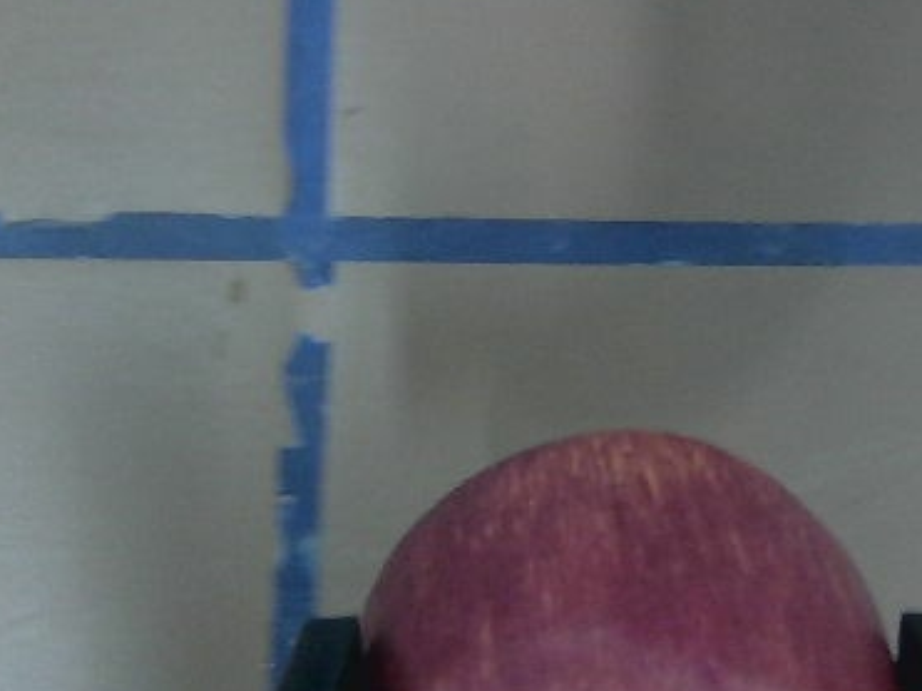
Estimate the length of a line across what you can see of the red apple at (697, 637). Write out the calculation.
Physical span ≈ 6.6 cm
Opposite edges: (369, 637), (883, 637)
Apparent span = 883 − 369 = 514 px
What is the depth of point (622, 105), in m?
0.255
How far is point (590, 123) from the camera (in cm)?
25.5
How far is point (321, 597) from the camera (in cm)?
26.0
